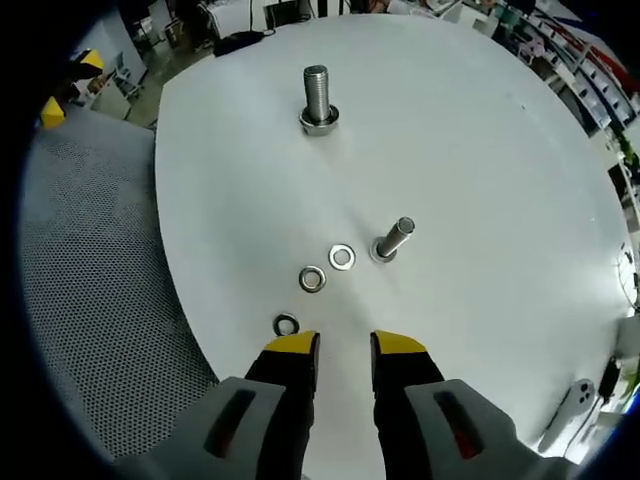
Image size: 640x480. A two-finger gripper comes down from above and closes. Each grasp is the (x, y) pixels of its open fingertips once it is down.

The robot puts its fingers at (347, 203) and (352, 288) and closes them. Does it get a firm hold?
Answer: No

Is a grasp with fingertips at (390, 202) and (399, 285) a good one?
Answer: Yes

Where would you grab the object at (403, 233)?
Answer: [[372, 269], [407, 215]]

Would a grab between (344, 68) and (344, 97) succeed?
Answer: No

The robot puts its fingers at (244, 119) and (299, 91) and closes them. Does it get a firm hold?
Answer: No

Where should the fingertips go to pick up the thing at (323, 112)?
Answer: [[290, 111], [343, 87]]

